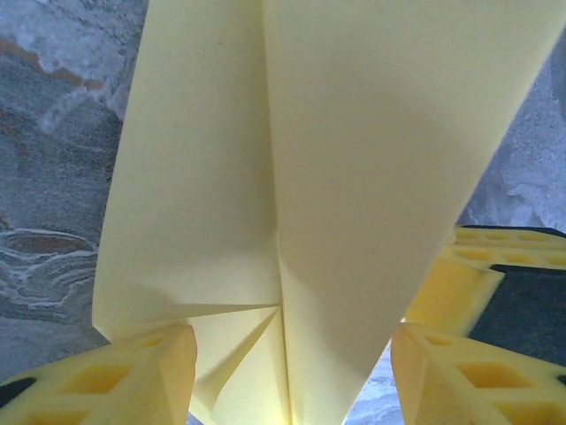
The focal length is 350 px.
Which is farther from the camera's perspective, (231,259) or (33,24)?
(231,259)

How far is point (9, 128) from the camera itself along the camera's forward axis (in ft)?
0.223

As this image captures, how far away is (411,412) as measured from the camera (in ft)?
0.261

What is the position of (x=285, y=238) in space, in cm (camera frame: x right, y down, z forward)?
(-0.1, 0.7, 10.2)

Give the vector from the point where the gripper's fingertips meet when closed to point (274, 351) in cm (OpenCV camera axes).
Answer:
(-0.5, 1.0, 2.0)

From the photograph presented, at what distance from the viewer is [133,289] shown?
0.089 m

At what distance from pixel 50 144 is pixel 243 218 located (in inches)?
1.87

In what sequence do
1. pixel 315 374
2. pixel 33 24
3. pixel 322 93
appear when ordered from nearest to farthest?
1. pixel 33 24
2. pixel 322 93
3. pixel 315 374

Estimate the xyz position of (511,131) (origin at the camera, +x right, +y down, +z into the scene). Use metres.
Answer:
(0.111, -0.040, 0.170)

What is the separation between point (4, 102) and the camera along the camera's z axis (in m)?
0.067

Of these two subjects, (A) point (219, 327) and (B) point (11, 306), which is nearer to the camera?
(B) point (11, 306)

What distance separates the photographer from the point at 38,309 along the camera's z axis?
0.079 m

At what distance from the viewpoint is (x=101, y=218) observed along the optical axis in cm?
8.1

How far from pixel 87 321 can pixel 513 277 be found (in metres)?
0.112

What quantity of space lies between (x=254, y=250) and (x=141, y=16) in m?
0.064

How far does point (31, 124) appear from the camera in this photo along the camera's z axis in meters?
0.070

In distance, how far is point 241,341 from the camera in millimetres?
107

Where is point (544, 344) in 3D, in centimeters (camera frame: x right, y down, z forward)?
(7.1, 3.6, 9.4)

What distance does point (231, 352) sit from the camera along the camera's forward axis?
0.107m

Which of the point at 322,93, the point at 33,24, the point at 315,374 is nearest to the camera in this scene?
the point at 33,24

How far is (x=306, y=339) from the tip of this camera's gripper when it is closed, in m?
0.017

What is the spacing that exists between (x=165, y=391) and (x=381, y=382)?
0.408ft

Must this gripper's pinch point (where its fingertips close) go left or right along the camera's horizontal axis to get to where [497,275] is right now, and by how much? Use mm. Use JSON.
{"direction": "right", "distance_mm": 57}

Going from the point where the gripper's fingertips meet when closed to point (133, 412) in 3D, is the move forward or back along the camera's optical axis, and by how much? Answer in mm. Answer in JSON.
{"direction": "back", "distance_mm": 33}

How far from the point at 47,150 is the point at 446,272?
0.359 ft

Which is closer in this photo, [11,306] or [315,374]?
[11,306]

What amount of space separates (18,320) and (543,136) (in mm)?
240
